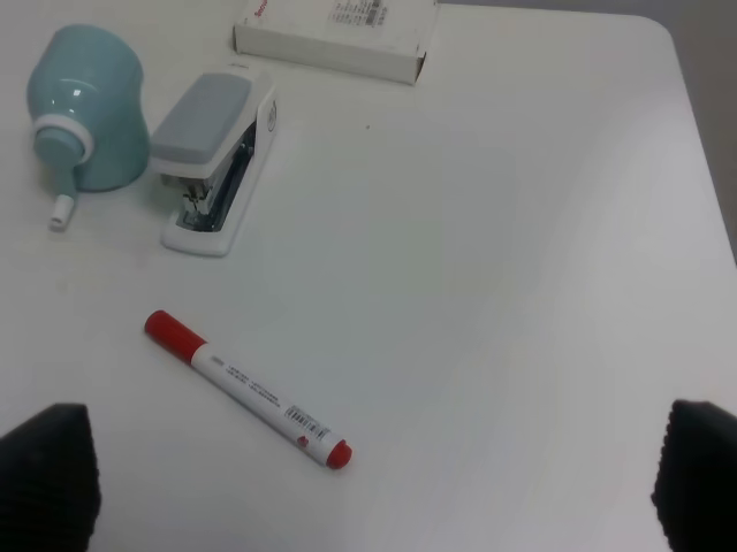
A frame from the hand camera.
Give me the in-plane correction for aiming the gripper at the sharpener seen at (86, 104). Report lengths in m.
0.164 left, then 0.005 up

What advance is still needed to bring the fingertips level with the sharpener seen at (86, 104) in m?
0.342

